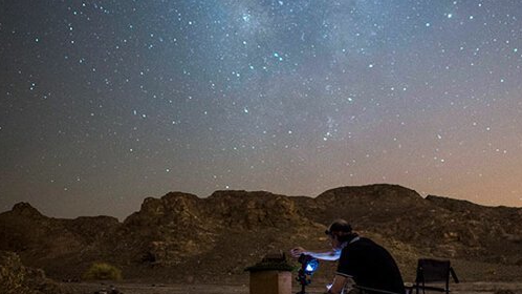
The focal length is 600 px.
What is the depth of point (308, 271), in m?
7.047
